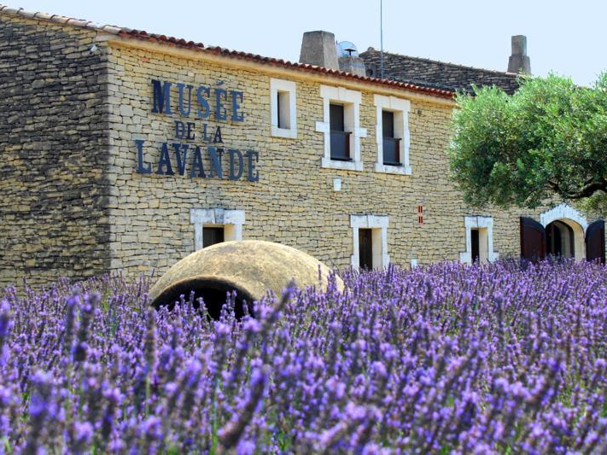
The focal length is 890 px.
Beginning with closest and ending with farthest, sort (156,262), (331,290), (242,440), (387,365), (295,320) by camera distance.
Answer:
(242,440) → (387,365) → (295,320) → (331,290) → (156,262)

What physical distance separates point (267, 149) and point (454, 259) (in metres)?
5.72

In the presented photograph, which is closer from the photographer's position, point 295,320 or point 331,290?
point 295,320

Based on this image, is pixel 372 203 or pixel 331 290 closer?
pixel 331 290

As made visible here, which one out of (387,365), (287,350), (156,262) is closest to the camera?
(387,365)

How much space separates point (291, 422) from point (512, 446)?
0.81 meters

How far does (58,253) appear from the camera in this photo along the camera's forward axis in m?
13.1

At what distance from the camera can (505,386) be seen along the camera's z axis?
277cm

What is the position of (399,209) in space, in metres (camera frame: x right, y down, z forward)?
(1.92, -0.36, 17.79)

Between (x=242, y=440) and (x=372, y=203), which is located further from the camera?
(x=372, y=203)

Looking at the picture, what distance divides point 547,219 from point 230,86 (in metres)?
10.4

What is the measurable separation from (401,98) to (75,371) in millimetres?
15019

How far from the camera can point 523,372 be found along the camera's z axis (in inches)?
136

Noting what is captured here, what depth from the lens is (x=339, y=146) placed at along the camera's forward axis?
17.0m

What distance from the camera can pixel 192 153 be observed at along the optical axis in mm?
13881

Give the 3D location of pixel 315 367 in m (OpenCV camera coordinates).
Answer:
(0.04, 0.51, 3.25)

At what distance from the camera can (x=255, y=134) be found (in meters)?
15.0

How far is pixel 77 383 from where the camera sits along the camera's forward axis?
3845 millimetres

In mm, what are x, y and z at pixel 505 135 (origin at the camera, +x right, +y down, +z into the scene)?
(3893, -1774, 17034)

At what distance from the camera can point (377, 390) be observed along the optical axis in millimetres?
2700

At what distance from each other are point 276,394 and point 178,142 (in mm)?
10718

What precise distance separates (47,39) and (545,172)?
29.0 feet

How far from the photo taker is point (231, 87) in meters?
14.6
